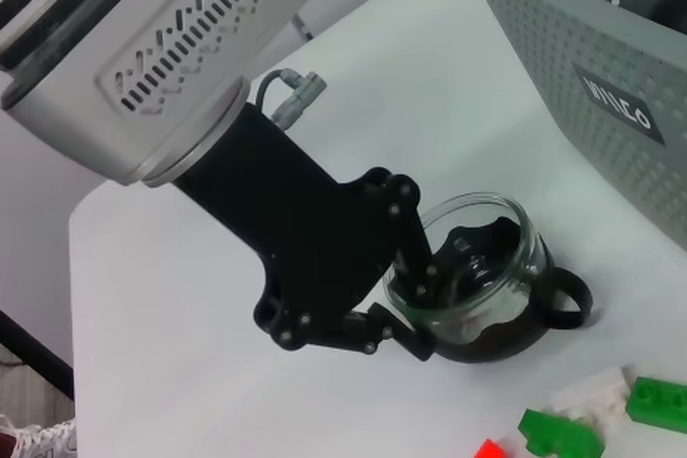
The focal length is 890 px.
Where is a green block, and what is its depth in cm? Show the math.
Pixel: (659, 404)
Endpoints: (667, 429), (677, 384)
Apparent size = sqrt((677 - 667)^2 + (429 - 384)^2) = 46 px
Physical size ≈ 1.7 cm
Depth = focal length * physical size / apparent size = 890 * 1.7 / 46 = 32.9 cm
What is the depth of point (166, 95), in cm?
27.3
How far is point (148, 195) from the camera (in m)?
0.707
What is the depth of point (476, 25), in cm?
65.3
